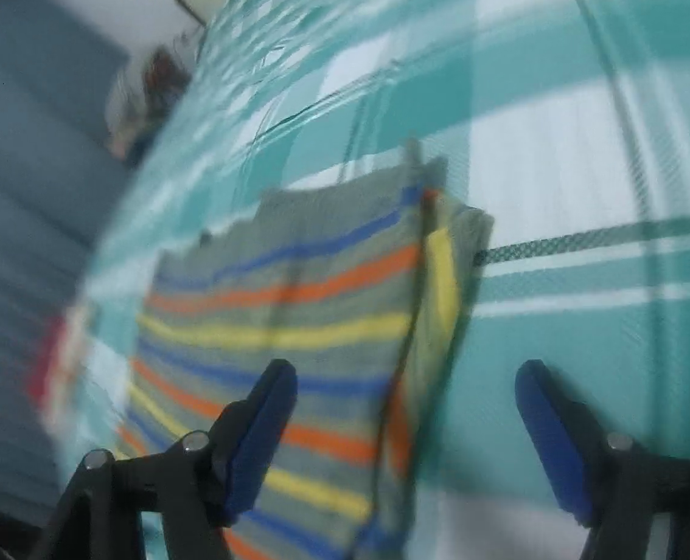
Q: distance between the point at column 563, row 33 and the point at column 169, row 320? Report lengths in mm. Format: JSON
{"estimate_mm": 379}
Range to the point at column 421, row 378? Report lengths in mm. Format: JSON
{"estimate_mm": 129}
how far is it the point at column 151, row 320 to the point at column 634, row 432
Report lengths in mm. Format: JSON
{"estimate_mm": 422}
